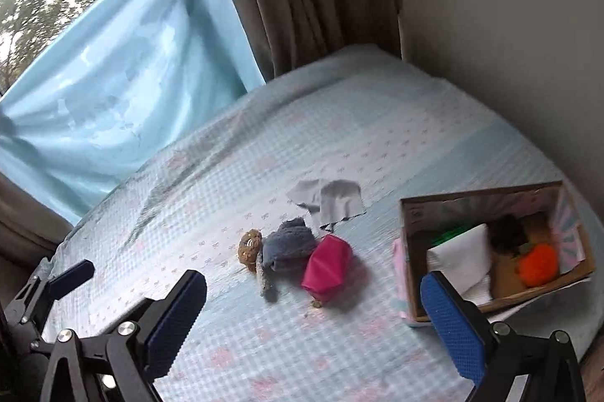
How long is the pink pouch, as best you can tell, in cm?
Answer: roughly 9.9 centimeters
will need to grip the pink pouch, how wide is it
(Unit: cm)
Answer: roughly 6.0 centimeters
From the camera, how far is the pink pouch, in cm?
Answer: roughly 38.1 centimeters
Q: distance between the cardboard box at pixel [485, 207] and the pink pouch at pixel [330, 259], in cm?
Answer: roughly 26.2 centimeters
